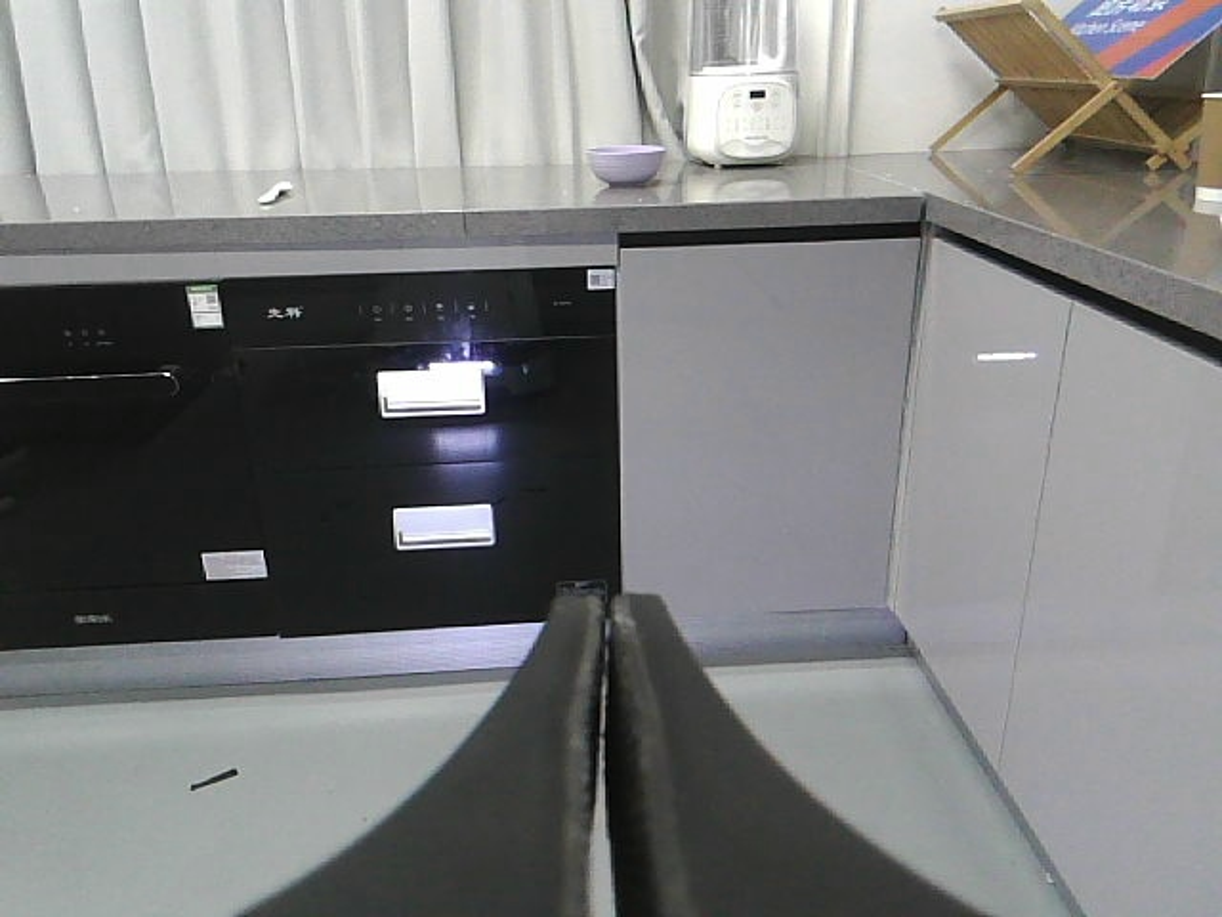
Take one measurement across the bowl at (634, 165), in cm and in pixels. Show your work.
Real span ≈ 11.2 cm
Edges: (590, 165), (659, 165)
Apparent span = 659 − 590 = 69 px
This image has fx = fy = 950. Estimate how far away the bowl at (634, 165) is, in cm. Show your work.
Depth = focal length × real span ÷ apparent span = 950 × 11.2 ÷ 69 = 154.2 cm
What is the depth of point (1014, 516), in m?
1.203
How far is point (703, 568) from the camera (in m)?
1.628
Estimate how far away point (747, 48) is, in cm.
178.0
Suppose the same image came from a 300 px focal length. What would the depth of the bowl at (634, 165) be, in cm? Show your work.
Depth = focal length × real span ÷ apparent span = 300 × 11.2 ÷ 69 = 48.7 cm
